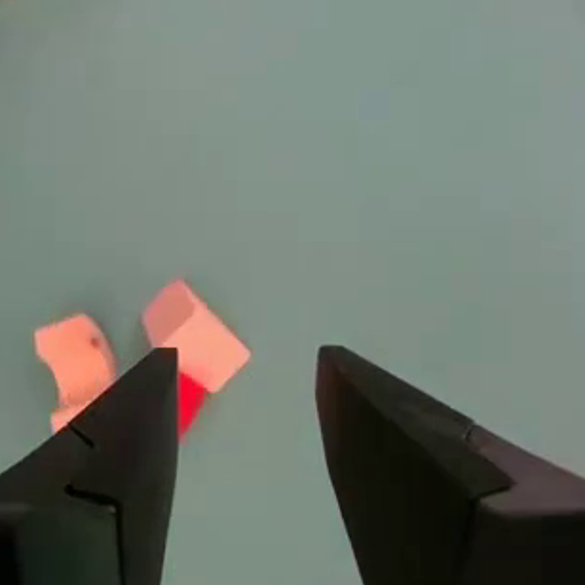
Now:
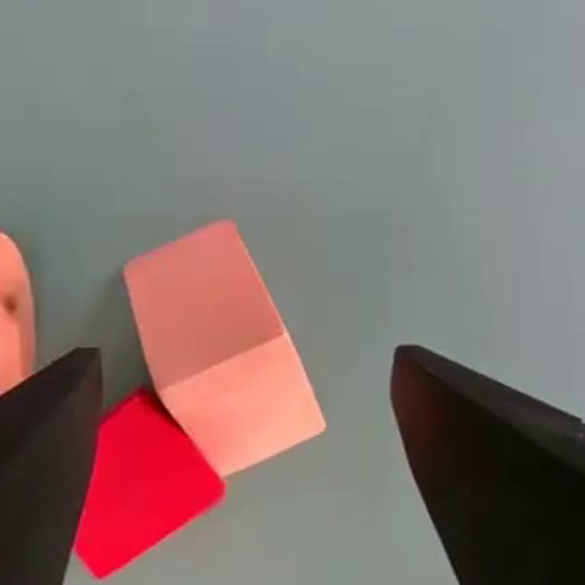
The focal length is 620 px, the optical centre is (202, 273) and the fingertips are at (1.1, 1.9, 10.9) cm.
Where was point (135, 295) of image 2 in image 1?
[144, 322]
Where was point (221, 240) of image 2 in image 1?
[176, 288]
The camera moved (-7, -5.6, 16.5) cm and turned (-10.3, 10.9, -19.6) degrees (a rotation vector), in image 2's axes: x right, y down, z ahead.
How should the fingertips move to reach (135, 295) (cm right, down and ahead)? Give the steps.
In image 1: (144, 322)
Lens distortion: small
Corrected for the turn = (144, 322) rotated by (10.3, -10.9, 19.6) degrees = (28, 168)
Shift in y = 168 - 295 = -127 px
Pixels from centre = 168 - 273 = -105 px
Depth = (focal length * move down - pixels from centre * move ahead) / shift = (620 * (-5.6) - (-105) * 16.5) / (-127) = (-3472 - (-1732.5)) / (-127) = -1739.5 / (-127) = 13.7 cm
Right of the camera = (x - centre x) * depth / focal length = (135 - 202) * 13.7 / 620 = -1.5 cm
Down from the camera = (y - centre y) * depth / focal length = (295 - 273) * 13.7 / 620 = 0.5 cm
Offset = (right, down, depth) - fingertips = (-1.5, 0.5, 13.7) - (1.1, 1.9, 10.9) = (-2.6, -1.4, 2.8) cm
Between the fingers? no
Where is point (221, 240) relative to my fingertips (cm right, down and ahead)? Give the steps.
In image 1: (176, 288)
Lens distortion: small
Corrected for the turn = (176, 288) rotated by (10.3, -10.9, 19.6) degrees = (72, 146)
Shift in x = 72 - 221 = -149 px
Pixels from centre = 72 - 202 = -130 px
Depth = (focal length * move right - pixels from centre * move ahead) / shift = (620 * (-7) - (-130) * 16.5) / (-149) = (-4340 - (-2145)) / (-149) = -2195 / (-149) = 14.7 cm
Right of the camera = (x - centre x) * depth / focal length = (221 - 202) * 14.7 / 620 = 0.5 cm
Down from the camera = (y - centre y) * depth / focal length = (240 - 273) * 14.7 / 620 = -0.8 cm
Offset = (right, down, depth) - fingertips = (0.5, -0.8, 14.7) - (1.1, 1.9, 10.9) = (-0.6, -2.7, 3.8) cm
Between the fingers? no
